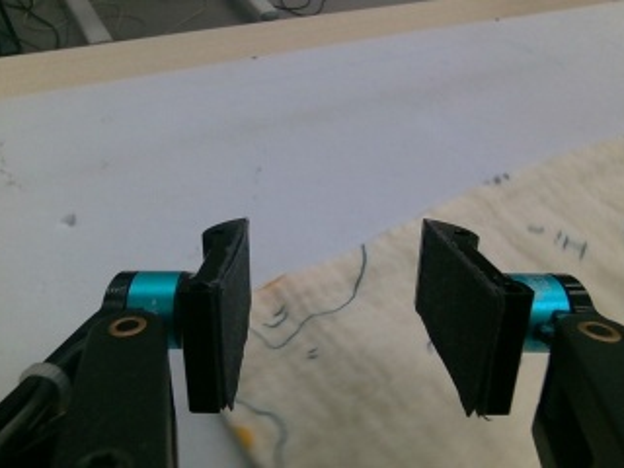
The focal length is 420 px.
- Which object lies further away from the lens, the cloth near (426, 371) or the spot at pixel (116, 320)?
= cloth near (426, 371)
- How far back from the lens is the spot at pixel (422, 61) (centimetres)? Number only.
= 28.1
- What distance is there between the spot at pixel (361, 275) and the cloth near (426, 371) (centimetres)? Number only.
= 4.3
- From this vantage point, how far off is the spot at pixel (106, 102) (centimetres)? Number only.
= 21.8
